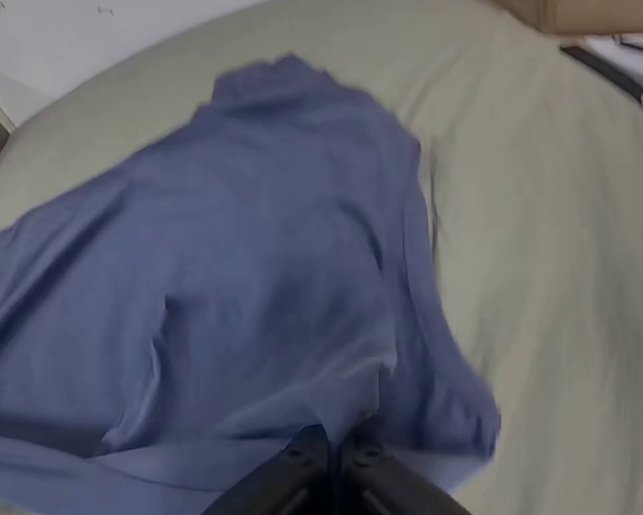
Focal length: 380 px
camera-to-surface at (64, 125) minus camera-to-surface at (354, 219)? (Unit: cm)
Around 44.5 cm.

Judging from the image, how far is the surface at (71, 31) from the surface at (530, 177)? (Unit: cm)
Around 127.0 cm.

Tell me how much more distant the surface at (71, 31) is than the surface at (358, 167). (Unit: cm)
Around 55.7 cm.

Give the depth of the surface at (530, 177) relative to the camera. (Unit: cm)
Around 26.7 cm.

What's the distance to the surface at (387, 279) from the camera position? (Unit: cm)
Around 24.0 cm.

